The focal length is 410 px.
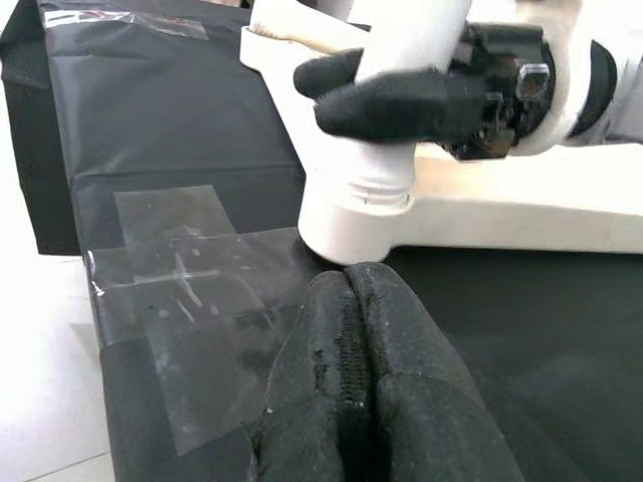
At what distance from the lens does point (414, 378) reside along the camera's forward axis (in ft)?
0.197

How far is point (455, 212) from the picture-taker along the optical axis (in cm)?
20.1

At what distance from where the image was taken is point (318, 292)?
80 millimetres

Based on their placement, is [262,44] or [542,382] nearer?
[542,382]

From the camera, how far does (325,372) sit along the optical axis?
61 mm

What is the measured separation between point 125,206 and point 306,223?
9.6 cm

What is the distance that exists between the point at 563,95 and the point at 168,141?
0.777 ft

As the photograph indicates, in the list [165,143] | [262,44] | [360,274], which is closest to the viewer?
[360,274]

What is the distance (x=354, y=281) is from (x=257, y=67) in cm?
38.1

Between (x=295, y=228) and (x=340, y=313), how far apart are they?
0.523 feet

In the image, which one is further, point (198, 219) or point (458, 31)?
point (198, 219)

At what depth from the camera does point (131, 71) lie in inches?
14.46

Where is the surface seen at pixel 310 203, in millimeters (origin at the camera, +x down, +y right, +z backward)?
(-18, -8, -195)

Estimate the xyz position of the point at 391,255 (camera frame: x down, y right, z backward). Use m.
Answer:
(0.007, 0.034, -0.220)

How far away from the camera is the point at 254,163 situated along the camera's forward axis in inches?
11.12

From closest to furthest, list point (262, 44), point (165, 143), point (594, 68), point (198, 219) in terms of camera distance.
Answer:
point (594, 68), point (198, 219), point (165, 143), point (262, 44)

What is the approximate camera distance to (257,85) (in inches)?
15.72

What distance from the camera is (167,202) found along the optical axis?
22.6 centimetres

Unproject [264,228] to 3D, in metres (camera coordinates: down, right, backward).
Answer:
(-0.008, -0.034, -0.225)

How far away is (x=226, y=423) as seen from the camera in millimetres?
133

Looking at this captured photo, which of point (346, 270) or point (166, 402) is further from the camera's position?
point (166, 402)

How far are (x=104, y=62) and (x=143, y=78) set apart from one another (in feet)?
0.148
